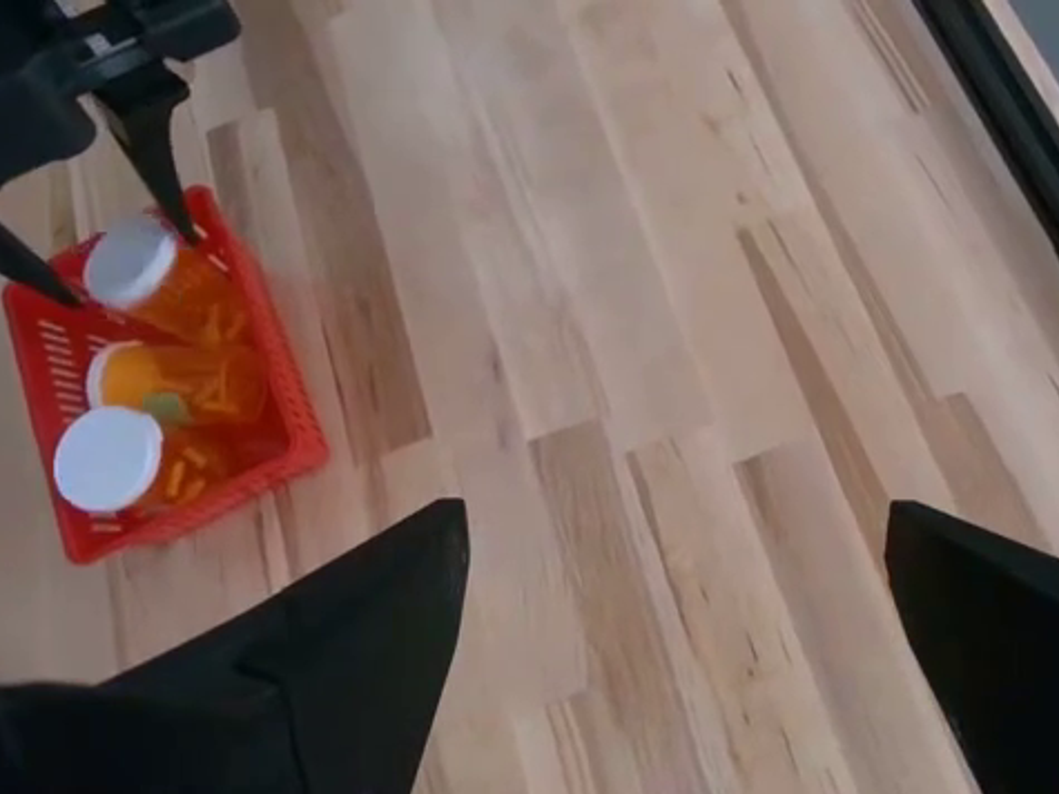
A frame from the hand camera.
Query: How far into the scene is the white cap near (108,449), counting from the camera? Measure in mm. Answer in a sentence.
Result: The range from the camera to the white cap near (108,449) is 308 mm.
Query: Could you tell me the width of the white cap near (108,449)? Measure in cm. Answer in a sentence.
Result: A grasp on the white cap near (108,449) requires a jaw opening of about 4.7 cm.
